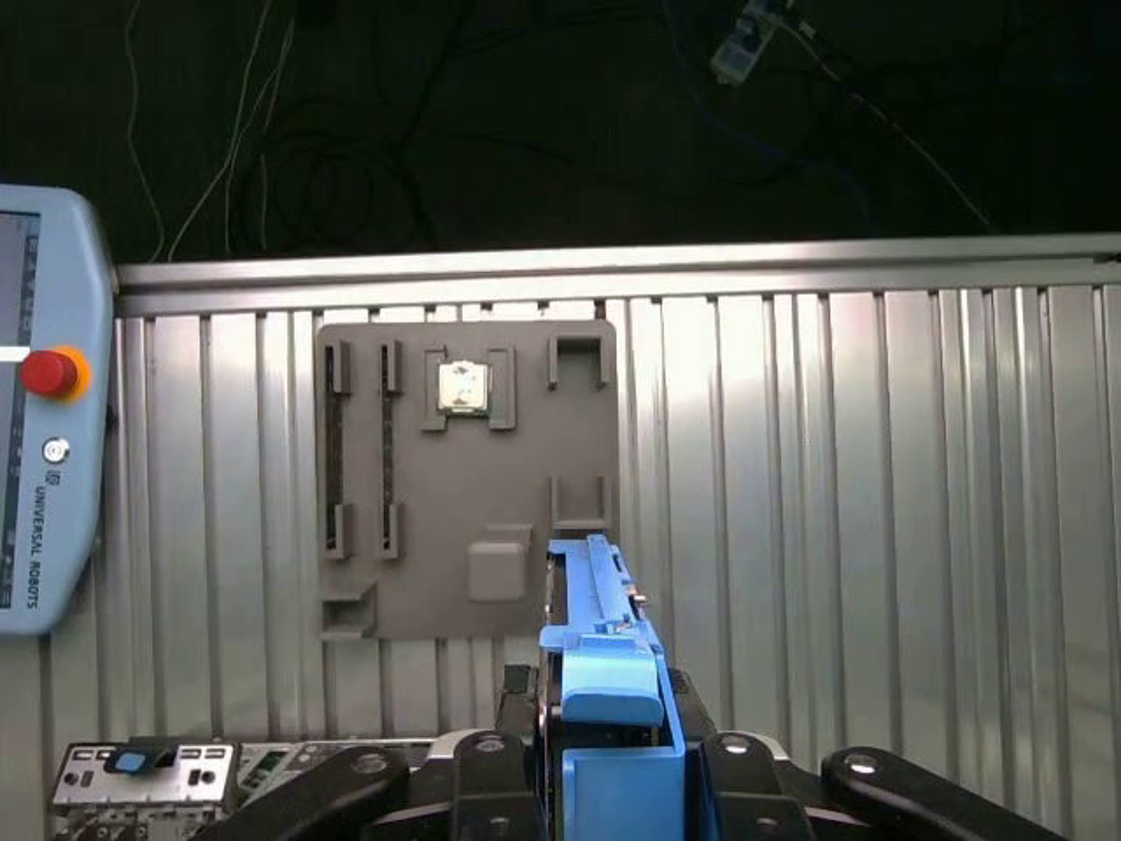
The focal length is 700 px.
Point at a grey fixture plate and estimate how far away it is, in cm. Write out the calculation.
Position in the image: (405, 580)
Edge pixels: (464, 322), (471, 638)
Apparent span = √((471 - 464)² + (638 - 322)²) = 316 px
Actual span ≈ 21.8 cm
Distance = focal length × actual span / apparent span = 700 × 21.8 / 316 = 48.3 cm
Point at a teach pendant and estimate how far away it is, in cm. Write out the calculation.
Position in the image: (35, 440)
Edge pixels: (56, 190), (56, 622)
Apparent span = 622 - 190 = 432 px
Actual span ≈ 28.6 cm
Distance = focal length × actual span / apparent span = 700 × 28.6 / 432 = 46.3 cm
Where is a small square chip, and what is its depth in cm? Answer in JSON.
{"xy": [465, 388], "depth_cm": 46.8}
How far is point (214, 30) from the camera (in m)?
1.340
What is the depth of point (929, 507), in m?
0.493
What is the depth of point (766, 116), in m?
1.345
